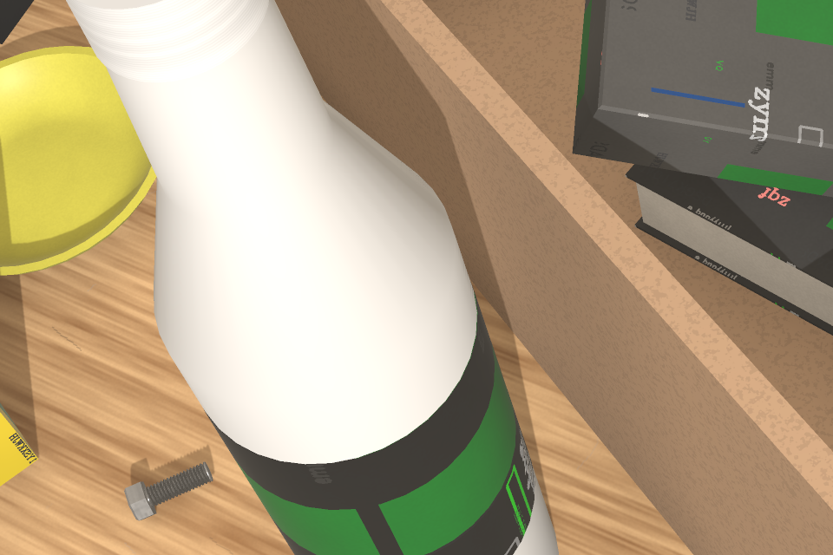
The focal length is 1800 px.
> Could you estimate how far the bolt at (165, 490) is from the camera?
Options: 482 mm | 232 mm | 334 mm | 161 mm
482 mm
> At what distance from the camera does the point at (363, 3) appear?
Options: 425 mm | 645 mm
425 mm
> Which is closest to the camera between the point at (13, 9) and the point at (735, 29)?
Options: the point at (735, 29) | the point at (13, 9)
the point at (735, 29)
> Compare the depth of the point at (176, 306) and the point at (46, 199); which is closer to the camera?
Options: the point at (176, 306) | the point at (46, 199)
the point at (176, 306)
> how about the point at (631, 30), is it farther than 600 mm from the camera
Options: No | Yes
No
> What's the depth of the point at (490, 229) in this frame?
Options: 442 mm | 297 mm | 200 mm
442 mm
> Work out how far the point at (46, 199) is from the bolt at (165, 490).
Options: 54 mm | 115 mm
115 mm
